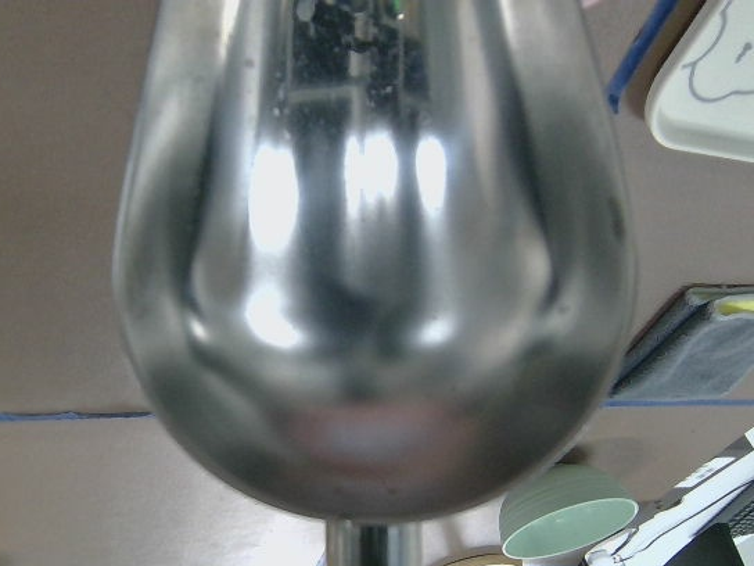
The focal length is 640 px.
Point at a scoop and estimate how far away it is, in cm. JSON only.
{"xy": [373, 276], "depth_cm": 9.1}
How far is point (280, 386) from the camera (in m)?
0.10
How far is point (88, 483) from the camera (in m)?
0.50
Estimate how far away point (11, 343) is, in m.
0.36
